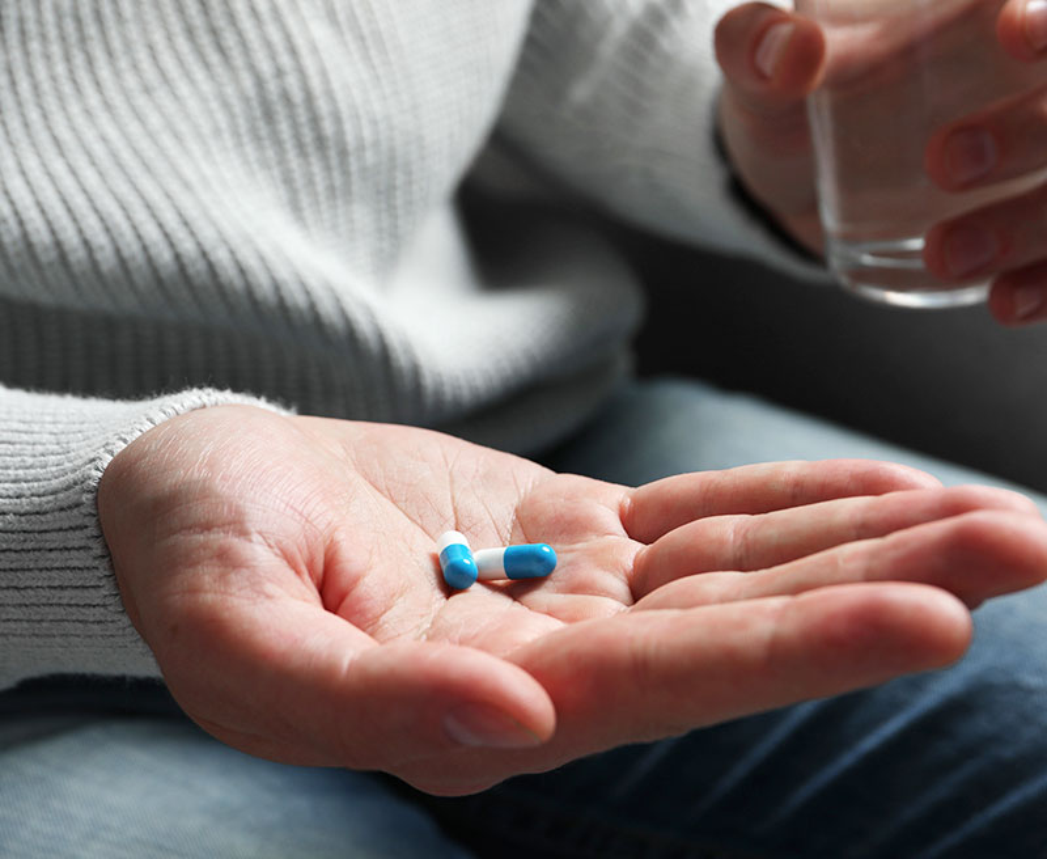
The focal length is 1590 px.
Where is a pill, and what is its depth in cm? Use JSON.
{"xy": [516, 562], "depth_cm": 32.4}
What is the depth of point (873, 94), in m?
0.392
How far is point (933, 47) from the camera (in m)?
0.377
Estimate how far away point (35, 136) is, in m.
0.386
